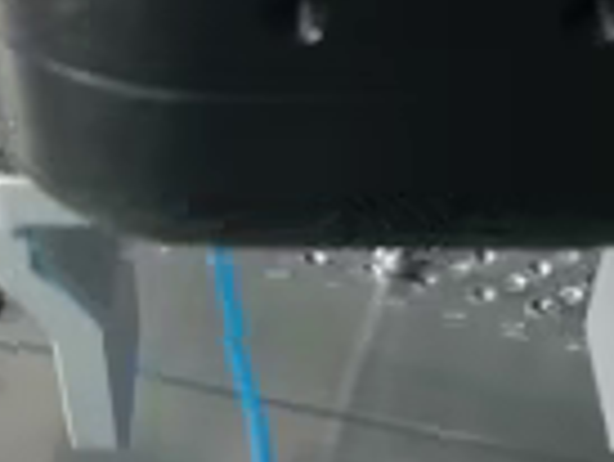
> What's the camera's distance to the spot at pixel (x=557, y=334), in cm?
About 45.8 cm.
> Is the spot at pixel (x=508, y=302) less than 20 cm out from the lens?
No.
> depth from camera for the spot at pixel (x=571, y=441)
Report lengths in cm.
About 41.9 cm.
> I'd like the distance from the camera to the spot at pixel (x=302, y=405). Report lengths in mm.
About 407 mm.
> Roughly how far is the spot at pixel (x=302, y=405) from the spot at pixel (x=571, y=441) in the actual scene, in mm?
About 85 mm.
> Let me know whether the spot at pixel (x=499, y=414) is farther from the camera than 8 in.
Yes.
